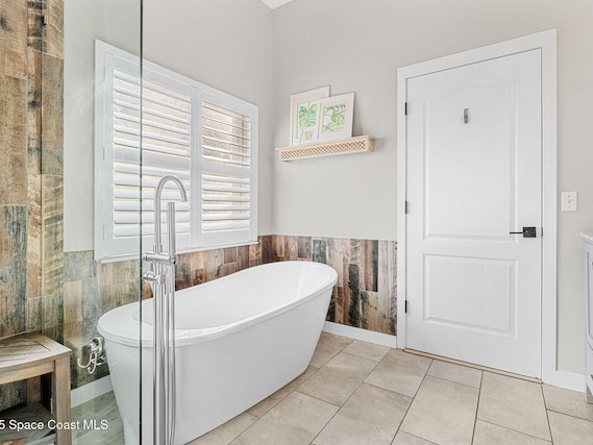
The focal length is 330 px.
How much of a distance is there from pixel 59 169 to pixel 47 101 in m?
0.18

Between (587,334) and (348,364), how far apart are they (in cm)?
143

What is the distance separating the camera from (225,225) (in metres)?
2.78

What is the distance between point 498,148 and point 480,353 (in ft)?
4.64

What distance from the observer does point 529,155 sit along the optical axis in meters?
2.09

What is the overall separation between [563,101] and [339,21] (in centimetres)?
183

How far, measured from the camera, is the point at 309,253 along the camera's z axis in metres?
3.07

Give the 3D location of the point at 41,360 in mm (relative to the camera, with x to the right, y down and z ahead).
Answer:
(-659, 355, 858)

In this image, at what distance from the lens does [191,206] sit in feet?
8.19

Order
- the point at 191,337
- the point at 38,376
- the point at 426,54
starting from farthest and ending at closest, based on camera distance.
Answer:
the point at 426,54
the point at 191,337
the point at 38,376

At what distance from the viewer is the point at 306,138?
302 cm

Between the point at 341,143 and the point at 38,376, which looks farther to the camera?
the point at 341,143

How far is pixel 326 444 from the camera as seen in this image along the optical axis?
1.54 m

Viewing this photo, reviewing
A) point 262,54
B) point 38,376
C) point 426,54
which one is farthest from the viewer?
point 262,54

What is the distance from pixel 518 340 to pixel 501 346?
0.11 m

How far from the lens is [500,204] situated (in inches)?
86.0

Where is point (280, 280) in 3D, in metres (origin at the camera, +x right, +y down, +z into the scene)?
(-0.13, 0.49, 2.78)

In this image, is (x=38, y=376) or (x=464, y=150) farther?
(x=464, y=150)

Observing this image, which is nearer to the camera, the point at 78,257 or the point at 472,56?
the point at 78,257

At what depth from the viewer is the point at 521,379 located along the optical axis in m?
2.11

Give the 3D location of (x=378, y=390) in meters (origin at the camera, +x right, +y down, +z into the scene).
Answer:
(0.50, 1.02, 2.00)

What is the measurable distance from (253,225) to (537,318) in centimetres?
225

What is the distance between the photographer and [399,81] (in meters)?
2.56
